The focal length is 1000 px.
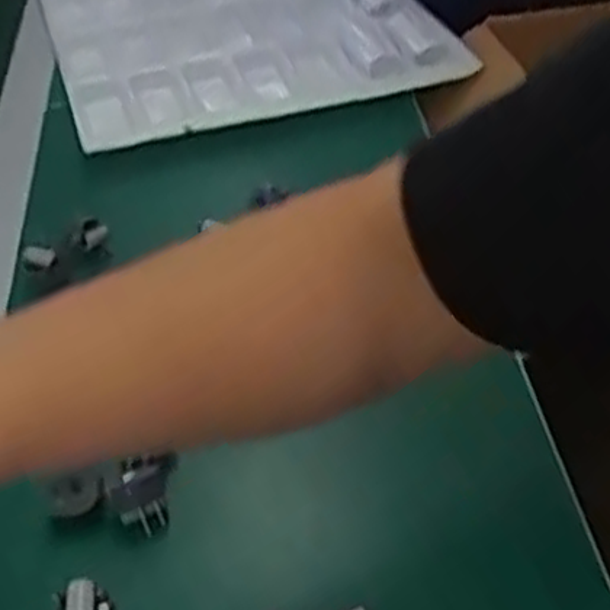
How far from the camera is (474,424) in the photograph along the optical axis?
0.557m

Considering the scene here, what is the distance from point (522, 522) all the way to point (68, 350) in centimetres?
33.1

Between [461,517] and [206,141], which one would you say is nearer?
[461,517]

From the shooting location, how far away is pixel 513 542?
579mm

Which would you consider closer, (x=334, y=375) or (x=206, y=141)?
(x=334, y=375)

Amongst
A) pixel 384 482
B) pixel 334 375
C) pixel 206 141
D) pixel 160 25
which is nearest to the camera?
pixel 334 375

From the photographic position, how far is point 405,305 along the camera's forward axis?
39.9cm

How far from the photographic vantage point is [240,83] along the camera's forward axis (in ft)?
2.760

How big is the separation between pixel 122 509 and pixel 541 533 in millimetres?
255

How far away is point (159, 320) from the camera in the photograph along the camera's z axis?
36.4 cm

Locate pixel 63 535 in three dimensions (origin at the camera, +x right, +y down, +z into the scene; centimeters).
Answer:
(-11.4, 10.9, 46.8)

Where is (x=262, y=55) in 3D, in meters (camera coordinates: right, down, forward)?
(-0.037, -0.213, 0.874)

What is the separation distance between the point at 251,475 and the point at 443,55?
0.461 metres

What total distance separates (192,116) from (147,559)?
0.389m

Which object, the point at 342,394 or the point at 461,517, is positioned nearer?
the point at 342,394

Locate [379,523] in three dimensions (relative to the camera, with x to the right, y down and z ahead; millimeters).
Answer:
(42, 121, 547)

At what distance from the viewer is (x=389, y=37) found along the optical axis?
0.868 m

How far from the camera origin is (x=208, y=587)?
0.508m

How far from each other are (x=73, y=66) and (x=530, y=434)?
20.34 inches

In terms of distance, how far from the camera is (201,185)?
0.744 meters

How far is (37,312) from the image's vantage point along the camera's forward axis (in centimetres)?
35.2

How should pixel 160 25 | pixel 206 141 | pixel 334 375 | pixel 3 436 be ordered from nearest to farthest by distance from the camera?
pixel 3 436, pixel 334 375, pixel 206 141, pixel 160 25

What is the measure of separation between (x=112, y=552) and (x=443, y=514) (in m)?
0.194
